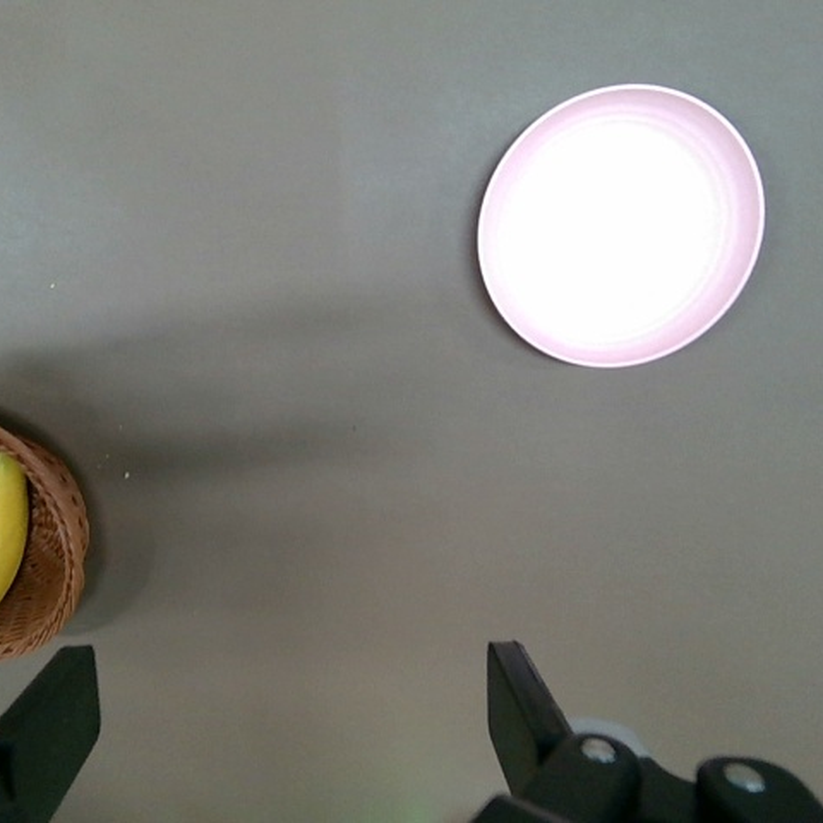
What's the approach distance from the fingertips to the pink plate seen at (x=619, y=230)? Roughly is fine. about 35 centimetres
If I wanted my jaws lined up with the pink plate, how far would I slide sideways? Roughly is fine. right 22 centimetres
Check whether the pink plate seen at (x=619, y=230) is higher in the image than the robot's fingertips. yes
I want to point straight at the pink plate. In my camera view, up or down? up
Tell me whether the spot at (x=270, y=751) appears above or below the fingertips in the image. below
